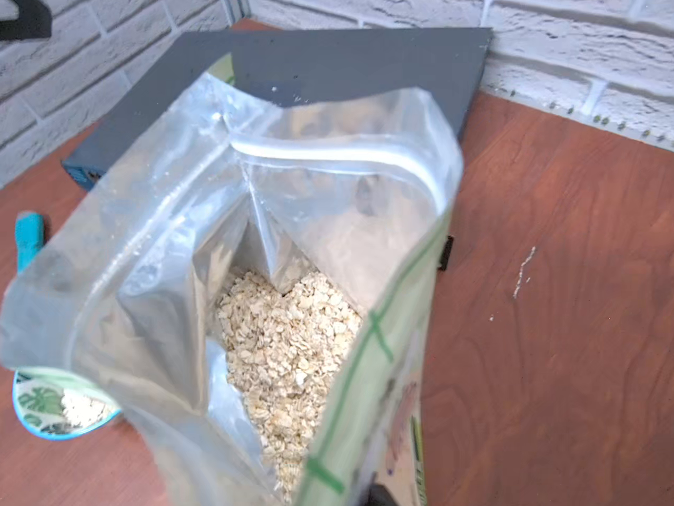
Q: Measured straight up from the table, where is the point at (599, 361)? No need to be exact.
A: Roughly 0 cm.
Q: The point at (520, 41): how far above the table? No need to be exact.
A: Roughly 4 cm.
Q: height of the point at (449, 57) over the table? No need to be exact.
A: Roughly 5 cm.
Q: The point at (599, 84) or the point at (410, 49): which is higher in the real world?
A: The point at (410, 49).
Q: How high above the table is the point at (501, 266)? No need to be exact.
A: Roughly 0 cm.
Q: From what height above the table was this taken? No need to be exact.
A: Roughly 27 cm.
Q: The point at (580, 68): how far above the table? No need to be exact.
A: Roughly 3 cm.
